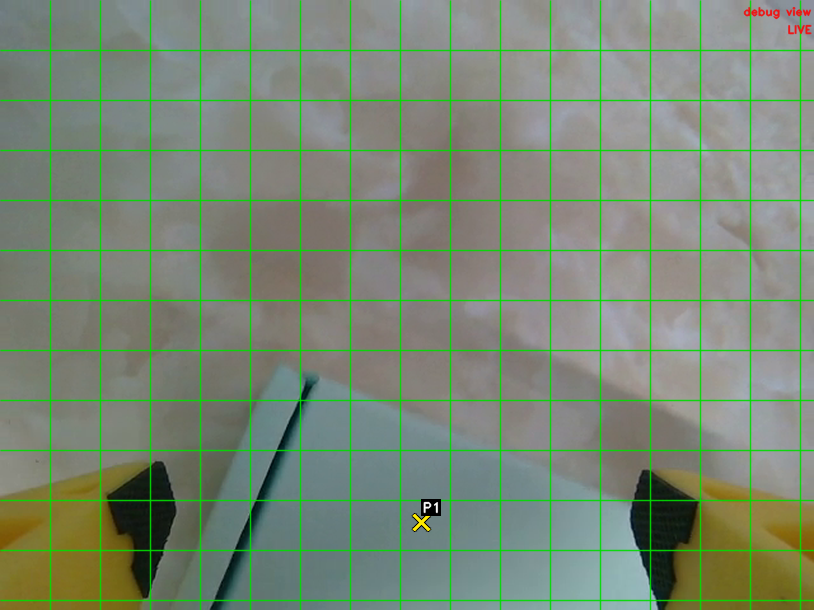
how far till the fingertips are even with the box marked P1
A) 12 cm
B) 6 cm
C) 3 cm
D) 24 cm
C)
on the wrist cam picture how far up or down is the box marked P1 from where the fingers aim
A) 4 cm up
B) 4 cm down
B)
